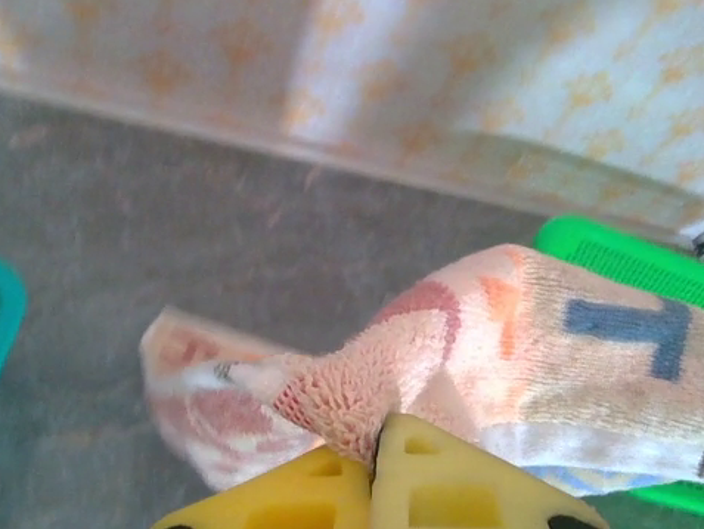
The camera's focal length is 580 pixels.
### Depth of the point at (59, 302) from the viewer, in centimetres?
47.4 cm

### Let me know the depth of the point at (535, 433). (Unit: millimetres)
154 mm

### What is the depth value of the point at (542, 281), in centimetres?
17.0 cm

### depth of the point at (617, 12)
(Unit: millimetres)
520 mm

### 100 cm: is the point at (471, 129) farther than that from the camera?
no

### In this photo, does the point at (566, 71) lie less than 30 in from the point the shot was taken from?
yes

